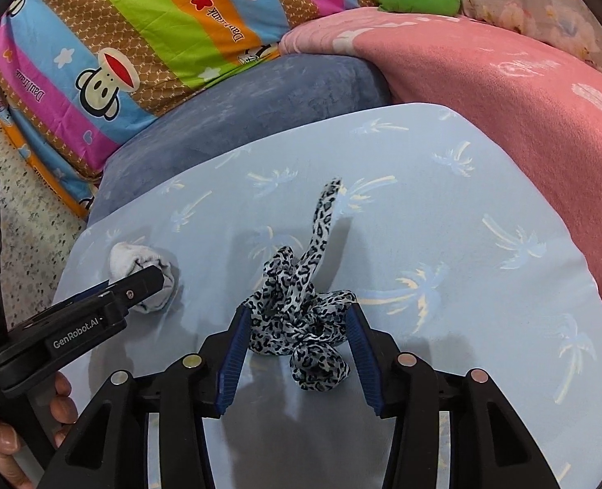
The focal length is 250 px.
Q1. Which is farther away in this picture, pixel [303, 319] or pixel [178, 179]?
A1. Pixel [178, 179].

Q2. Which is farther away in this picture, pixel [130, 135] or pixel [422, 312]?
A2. Pixel [130, 135].

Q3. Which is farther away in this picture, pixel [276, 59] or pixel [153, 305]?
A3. Pixel [276, 59].

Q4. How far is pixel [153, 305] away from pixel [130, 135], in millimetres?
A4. 699 millimeters.

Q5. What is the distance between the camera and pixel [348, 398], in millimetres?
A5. 105 millimeters.

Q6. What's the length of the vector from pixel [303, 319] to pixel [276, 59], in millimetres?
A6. 801 millimeters.

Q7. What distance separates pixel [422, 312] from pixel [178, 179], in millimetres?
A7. 306 millimeters.

